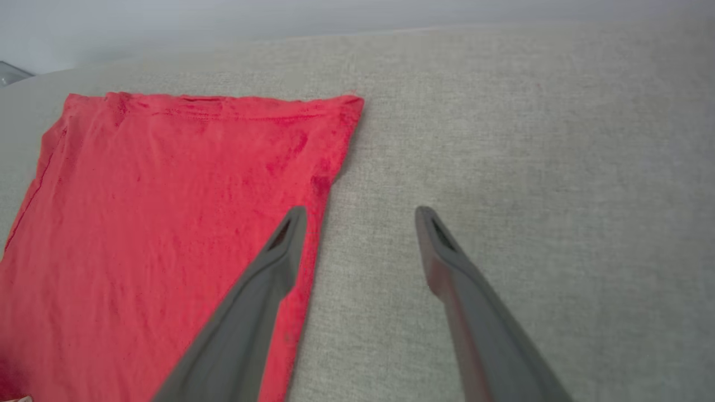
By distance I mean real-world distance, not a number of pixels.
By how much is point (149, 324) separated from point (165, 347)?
0.073ft

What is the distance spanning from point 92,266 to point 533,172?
13.39 inches

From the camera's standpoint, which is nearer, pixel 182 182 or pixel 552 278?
pixel 552 278

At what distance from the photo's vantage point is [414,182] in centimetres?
16.9

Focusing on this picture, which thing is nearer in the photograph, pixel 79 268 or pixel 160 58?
pixel 79 268

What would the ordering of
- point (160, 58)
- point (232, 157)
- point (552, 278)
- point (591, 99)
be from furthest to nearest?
point (160, 58), point (232, 157), point (591, 99), point (552, 278)

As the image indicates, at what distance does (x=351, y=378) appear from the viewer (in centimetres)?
14.9

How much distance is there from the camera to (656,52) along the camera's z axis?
162 millimetres

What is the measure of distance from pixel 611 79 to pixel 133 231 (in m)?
0.362

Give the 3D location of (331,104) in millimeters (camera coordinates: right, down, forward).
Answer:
(-18, -67, 195)

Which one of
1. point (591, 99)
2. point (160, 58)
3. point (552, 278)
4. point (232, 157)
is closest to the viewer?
point (552, 278)

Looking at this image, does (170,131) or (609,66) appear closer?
(609,66)

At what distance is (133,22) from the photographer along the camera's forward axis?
1.261ft

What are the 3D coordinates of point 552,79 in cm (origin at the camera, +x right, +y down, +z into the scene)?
(12.6, -7.7, 17.1)

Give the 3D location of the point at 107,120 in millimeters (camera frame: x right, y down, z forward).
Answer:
(-250, -78, 264)

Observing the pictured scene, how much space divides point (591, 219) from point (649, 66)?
0.113 meters

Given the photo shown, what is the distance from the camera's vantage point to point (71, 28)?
1.376 feet

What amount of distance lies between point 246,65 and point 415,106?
6.37 inches

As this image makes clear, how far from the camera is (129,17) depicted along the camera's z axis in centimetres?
37.8

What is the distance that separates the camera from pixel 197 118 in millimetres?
233

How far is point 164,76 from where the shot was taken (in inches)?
10.62

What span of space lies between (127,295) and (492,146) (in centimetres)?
28.3

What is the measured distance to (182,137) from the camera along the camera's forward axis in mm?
230
